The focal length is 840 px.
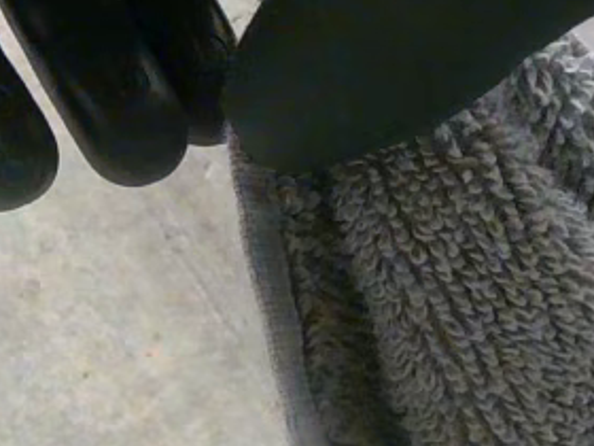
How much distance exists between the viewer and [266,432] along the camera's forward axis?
74.4 cm

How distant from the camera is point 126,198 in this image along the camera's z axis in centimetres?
73.0

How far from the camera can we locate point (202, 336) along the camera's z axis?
0.735 m

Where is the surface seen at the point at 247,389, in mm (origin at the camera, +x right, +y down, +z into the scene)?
(-46, 147, 742)

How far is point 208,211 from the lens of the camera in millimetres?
753

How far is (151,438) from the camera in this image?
708 millimetres

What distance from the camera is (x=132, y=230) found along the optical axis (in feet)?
2.387

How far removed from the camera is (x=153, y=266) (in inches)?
28.72

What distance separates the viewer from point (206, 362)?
28.85 inches

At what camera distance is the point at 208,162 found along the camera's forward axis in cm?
76.2
